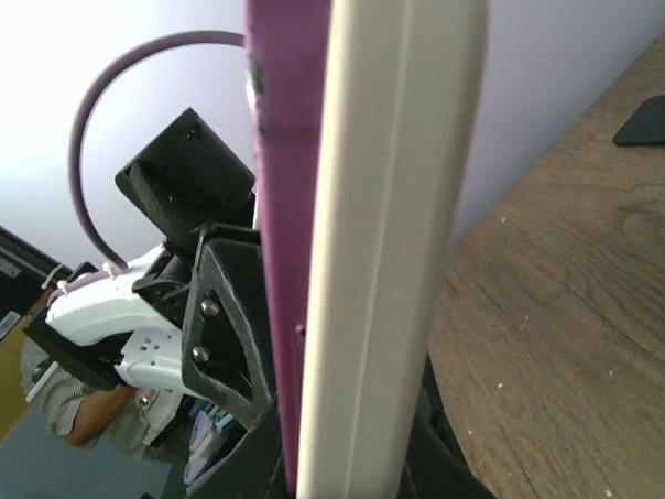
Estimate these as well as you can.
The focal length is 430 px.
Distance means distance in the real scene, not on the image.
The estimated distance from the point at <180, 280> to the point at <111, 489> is 345.4 centimeters.
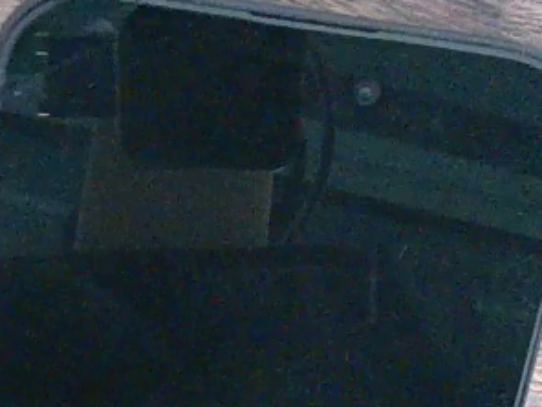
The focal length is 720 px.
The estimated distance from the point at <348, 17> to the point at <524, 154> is 2.8 centimeters.
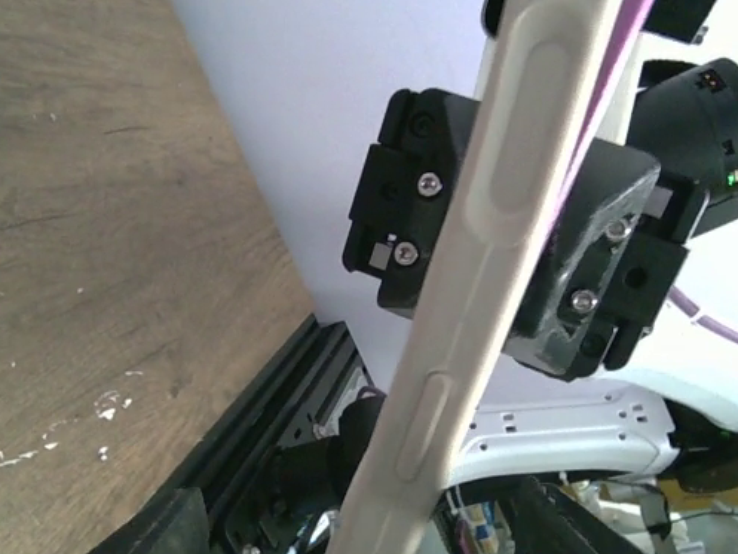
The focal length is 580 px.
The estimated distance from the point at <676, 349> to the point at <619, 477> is 16.2 centimeters.
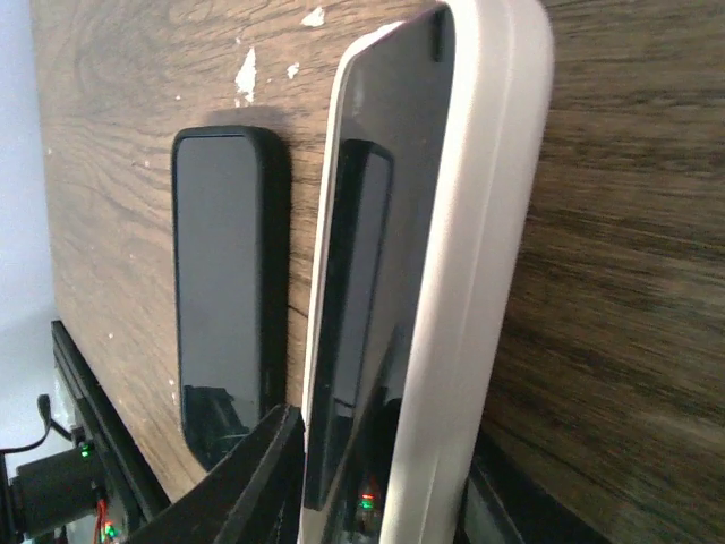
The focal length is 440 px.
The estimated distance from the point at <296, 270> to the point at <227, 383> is 6.0 centimeters.
